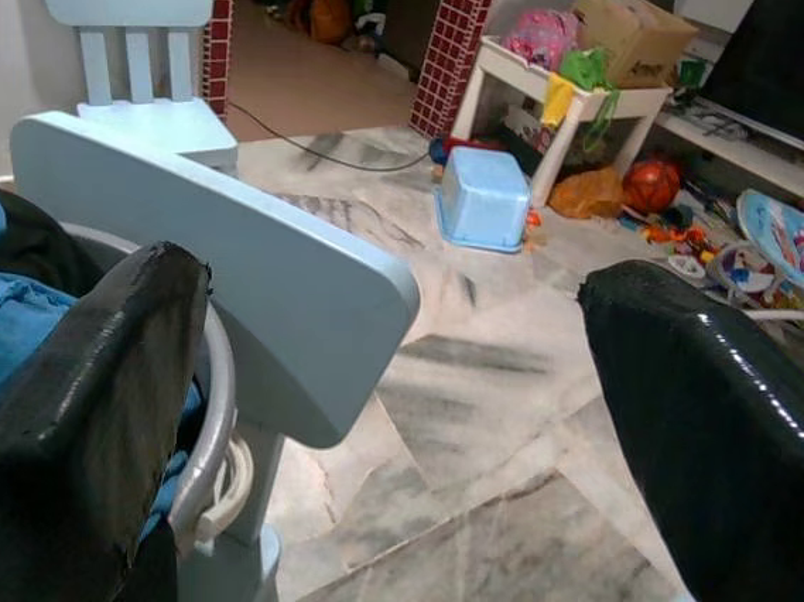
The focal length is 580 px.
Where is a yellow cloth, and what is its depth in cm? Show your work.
Position in the image: (560, 89)
Edge pixels: (553, 127), (562, 77)
Size in pixels = √((562 - 553)² + (127 - 77)²) = 51 px
Actual size ≈ 14.6 cm
Depth = focal length · actual size / size in pixels = 580 · 14.6 / 51 = 166.0 cm
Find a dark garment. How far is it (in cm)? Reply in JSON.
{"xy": [36, 249], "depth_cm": 40.9}
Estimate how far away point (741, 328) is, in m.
0.070
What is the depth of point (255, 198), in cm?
42.4
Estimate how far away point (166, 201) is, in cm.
44.2
